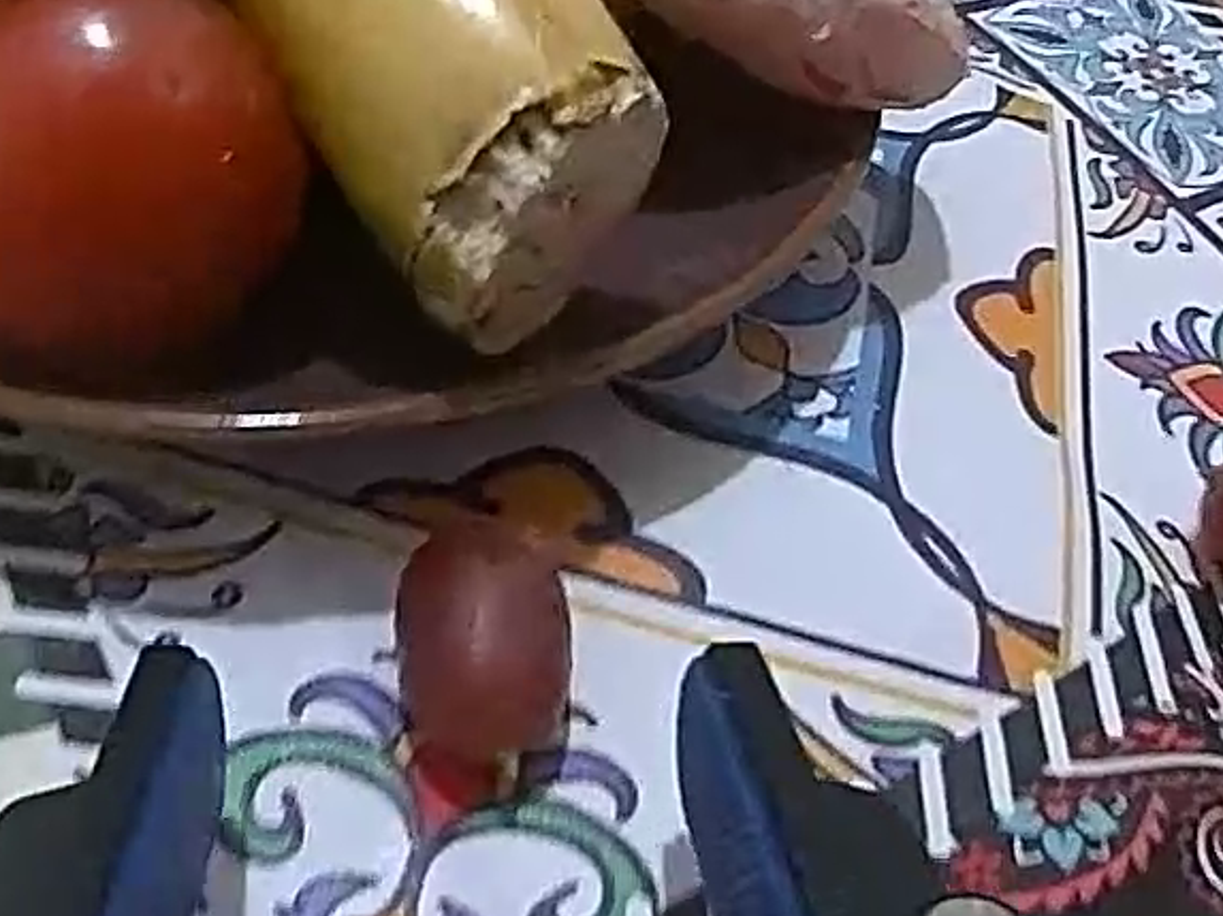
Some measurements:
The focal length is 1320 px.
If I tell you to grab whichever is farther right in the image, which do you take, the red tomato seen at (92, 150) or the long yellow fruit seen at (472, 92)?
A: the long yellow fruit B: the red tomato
A
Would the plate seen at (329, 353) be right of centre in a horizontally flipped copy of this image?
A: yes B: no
A
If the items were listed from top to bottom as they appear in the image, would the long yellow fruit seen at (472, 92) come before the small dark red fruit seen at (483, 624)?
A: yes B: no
A
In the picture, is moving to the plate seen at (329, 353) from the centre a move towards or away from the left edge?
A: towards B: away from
A
